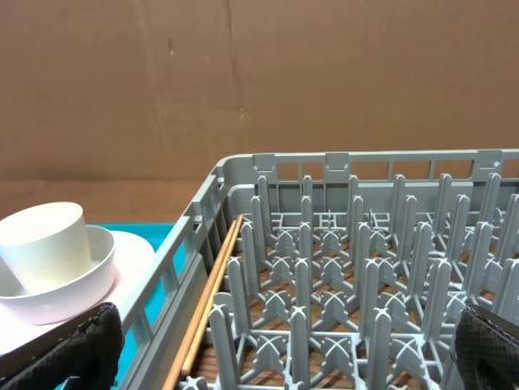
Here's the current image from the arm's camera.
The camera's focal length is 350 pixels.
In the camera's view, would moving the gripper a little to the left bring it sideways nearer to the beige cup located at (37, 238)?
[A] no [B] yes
B
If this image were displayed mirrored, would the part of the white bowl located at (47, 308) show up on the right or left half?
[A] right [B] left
A
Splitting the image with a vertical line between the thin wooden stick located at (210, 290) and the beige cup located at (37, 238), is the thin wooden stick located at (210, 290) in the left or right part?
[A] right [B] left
A
